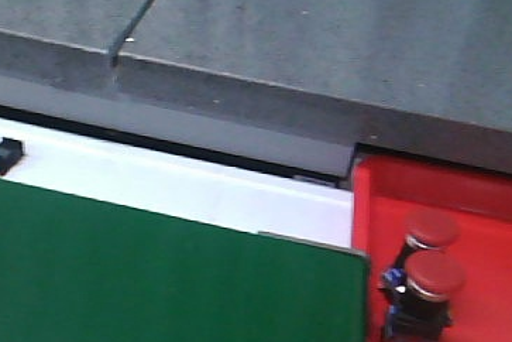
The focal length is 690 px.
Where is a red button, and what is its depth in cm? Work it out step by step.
Pixel: (436, 272)
Edge pixels: (410, 257), (460, 288)
Apparent size = √((460 − 410)² + (288 − 257)²) = 59 px
Actual size ≈ 3.7 cm
Depth = focal length × actual size / apparent size = 690 × 3.7 / 59 = 43.3 cm
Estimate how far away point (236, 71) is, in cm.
59.3
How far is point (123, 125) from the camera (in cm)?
65.9
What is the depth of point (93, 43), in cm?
60.8
